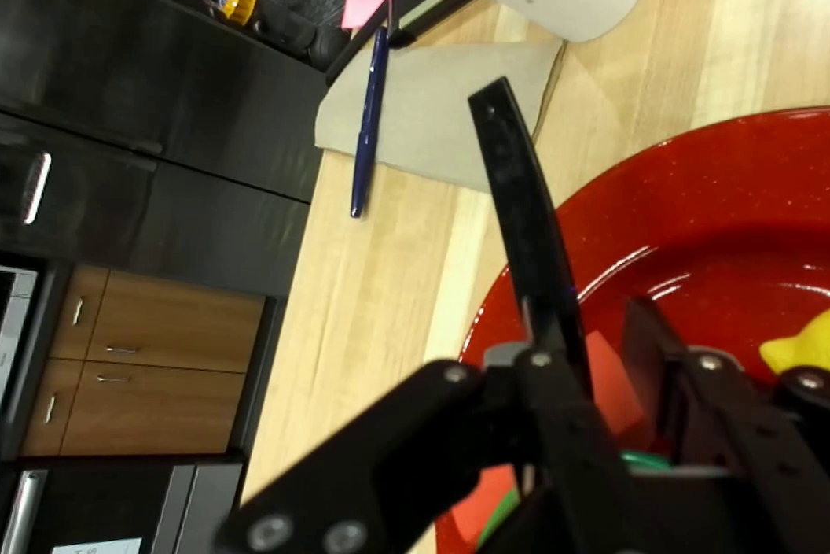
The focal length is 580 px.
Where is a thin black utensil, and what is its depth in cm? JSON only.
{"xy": [523, 206], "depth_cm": 16.4}
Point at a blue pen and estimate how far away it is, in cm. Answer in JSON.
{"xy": [380, 49], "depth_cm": 40.8}
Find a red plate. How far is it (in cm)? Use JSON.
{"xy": [799, 210], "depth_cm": 18.3}
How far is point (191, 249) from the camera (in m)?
2.14
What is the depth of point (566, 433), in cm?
9.4
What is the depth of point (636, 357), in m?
0.15
